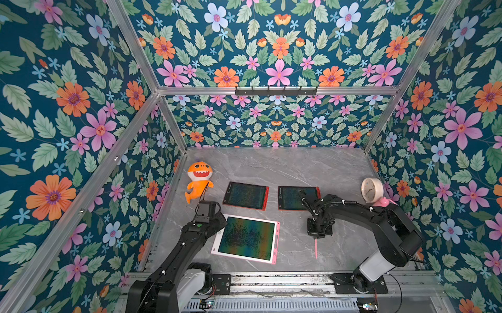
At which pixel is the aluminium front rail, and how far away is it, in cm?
(243, 283), 76.7 cm
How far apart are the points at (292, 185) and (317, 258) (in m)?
0.380
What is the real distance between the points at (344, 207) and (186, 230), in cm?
50.4
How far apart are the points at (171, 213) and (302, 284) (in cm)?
68.6
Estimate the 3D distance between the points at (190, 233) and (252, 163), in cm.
62.5
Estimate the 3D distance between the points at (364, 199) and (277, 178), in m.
0.468
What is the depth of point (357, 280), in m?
0.663
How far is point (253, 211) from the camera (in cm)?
95.6
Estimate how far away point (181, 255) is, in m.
0.503
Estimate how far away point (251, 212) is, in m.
0.954
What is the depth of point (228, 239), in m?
0.867
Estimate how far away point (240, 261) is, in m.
0.812
